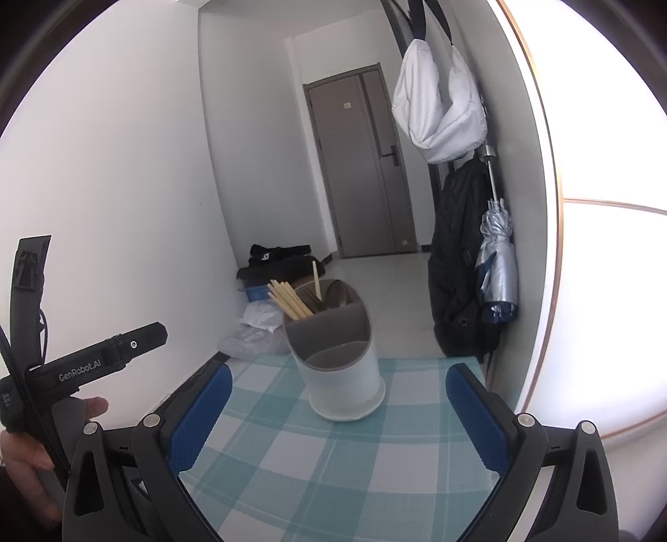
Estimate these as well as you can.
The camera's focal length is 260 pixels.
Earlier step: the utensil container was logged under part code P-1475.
What distance is the chopsticks at (290, 297) from the camera at?
From the viewpoint of this photo, the chopsticks at (290, 297) are 33.8 cm away.
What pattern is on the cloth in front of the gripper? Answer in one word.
Checkered
depth of the holder at (340, 367)
The holder at (340, 367) appears at a camera distance of 28.4 cm.
Tell me the distance between the chopsticks at (290, 297) and pixel (305, 264).
The distance of the chopsticks at (290, 297) from pixel (305, 264) is about 124.0 cm.
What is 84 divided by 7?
84 divided by 7 is 12.
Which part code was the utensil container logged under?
It was logged under part code P-1475.
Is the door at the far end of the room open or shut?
The door is shut.
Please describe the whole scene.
A gripper with two blue-padded jaws points at a white and grey utensil container on a table covered with a teal and white cloth. Behind it is a hallway with white walls and a grey door, with bags and a silver umbrella hanging on the right. A hand is partly visible at the left edge, and some bags and dark items are piled by the left wall.
